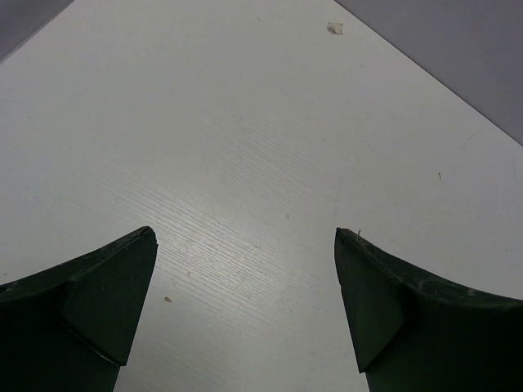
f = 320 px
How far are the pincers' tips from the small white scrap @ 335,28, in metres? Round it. 0.44 metres
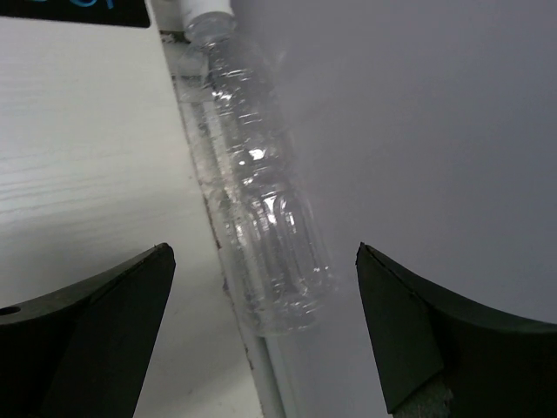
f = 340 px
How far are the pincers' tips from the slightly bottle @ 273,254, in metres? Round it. 0.08 metres
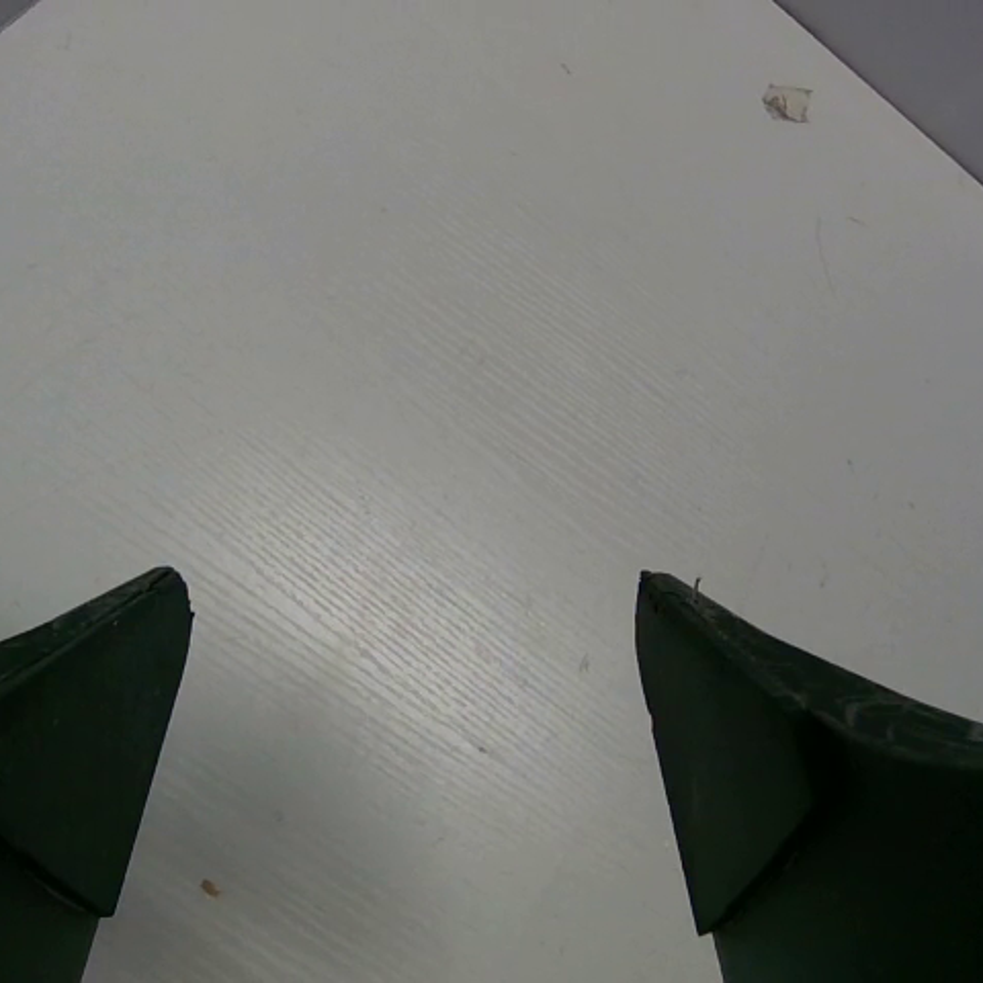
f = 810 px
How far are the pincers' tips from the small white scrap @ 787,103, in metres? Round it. 0.38 metres
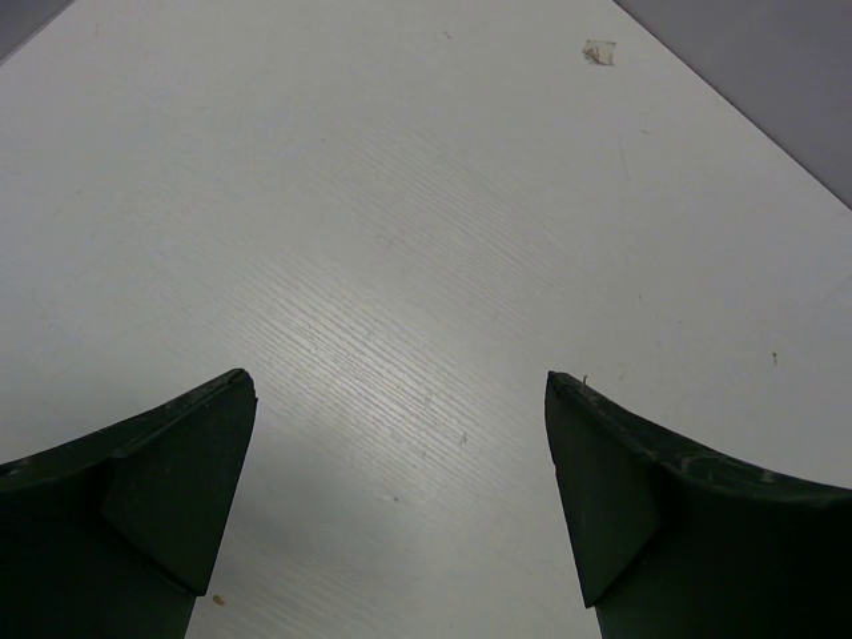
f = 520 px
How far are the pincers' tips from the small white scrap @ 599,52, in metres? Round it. 0.36 metres
